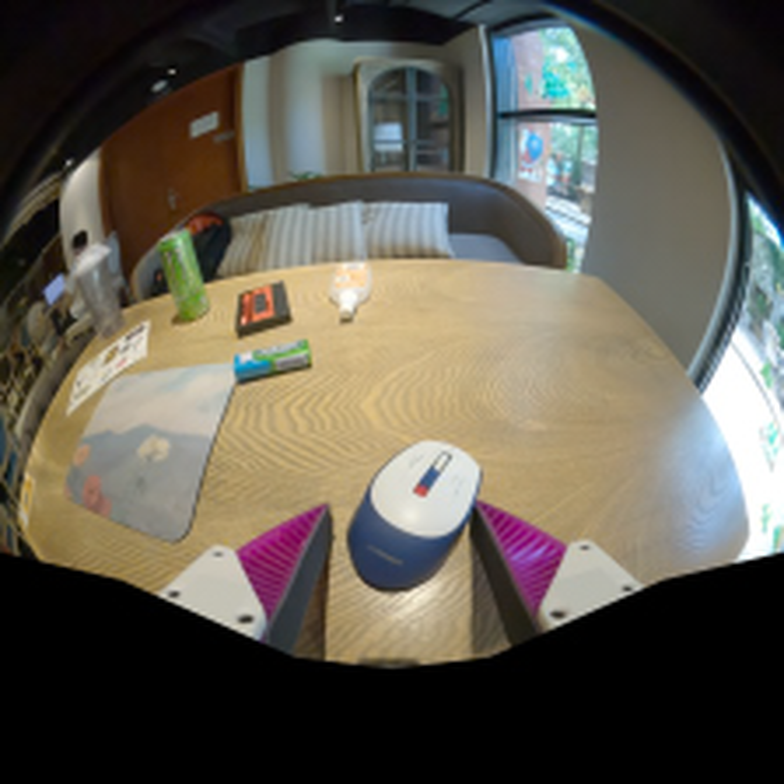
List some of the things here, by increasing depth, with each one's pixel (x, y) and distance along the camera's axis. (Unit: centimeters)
- green and blue box: [250, 365], 29.2 cm
- green can: [187, 288], 37.5 cm
- clear plastic bottle: [351, 281], 41.1 cm
- striped cushion: [393, 229], 106.2 cm
- striped cushion: [337, 232], 106.7 cm
- striped cushion: [288, 232], 106.8 cm
- striped cushion: [243, 253], 112.3 cm
- gray sofa: [488, 218], 119.1 cm

